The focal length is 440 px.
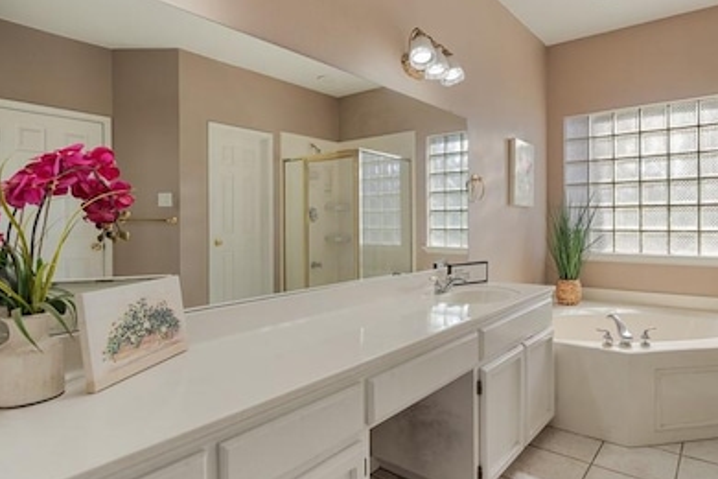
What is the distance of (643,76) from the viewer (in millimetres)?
2868

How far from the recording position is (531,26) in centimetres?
298

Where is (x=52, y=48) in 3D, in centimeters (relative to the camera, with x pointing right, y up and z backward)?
(-69, 44, -109)

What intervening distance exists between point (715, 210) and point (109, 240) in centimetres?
338

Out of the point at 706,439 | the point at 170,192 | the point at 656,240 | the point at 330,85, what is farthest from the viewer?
the point at 656,240

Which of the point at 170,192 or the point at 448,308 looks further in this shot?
the point at 448,308

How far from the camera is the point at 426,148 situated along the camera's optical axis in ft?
7.08

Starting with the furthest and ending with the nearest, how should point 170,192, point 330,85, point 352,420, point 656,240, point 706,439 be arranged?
point 656,240 → point 706,439 → point 330,85 → point 170,192 → point 352,420

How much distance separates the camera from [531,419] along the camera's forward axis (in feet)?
6.44

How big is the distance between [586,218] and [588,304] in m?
0.67

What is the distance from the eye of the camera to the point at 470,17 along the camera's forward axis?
7.87ft

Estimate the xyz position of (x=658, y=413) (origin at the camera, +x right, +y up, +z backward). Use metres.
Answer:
(1.51, -0.87, -2.05)

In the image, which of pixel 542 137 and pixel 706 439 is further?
pixel 542 137

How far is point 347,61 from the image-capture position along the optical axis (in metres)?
1.70

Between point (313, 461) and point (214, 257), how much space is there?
66 cm

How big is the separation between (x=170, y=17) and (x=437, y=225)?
1464 mm

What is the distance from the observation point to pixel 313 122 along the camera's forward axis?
66.5 inches

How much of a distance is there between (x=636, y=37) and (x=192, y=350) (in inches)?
135

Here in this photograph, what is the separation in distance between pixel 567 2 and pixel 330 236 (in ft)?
7.44

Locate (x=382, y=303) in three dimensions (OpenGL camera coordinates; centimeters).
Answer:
(12, -27, -190)

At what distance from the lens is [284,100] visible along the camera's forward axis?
1.58m

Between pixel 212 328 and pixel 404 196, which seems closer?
pixel 212 328

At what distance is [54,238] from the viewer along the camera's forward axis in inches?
42.5
